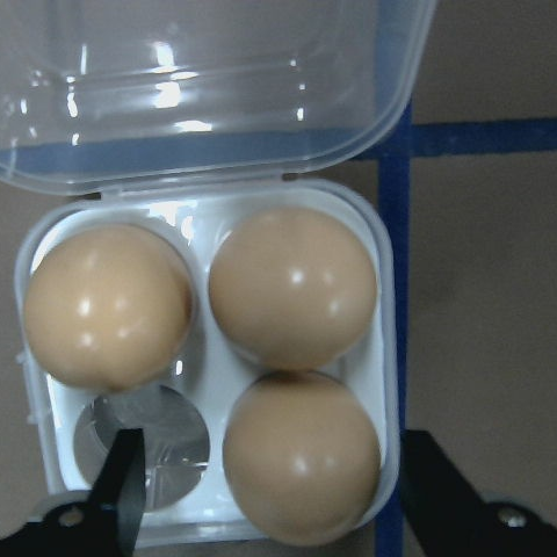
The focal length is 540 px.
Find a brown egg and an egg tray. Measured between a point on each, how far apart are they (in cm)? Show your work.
Brown egg: pixel (301, 449), depth ≈ 13.1 cm
Egg tray: pixel (193, 217), depth ≈ 15.1 cm
Gap in the image plane ≈ 6.5 cm
Depth gap = 15.1 - 13.1 = 2.0 cm
Distance = sqrt(gap in the image plane^2 + depth gap^2) = sqrt(6.5^2 + 2.0^2) = 6.8 cm
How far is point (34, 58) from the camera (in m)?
0.17
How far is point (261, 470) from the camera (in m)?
0.13
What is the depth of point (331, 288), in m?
0.12
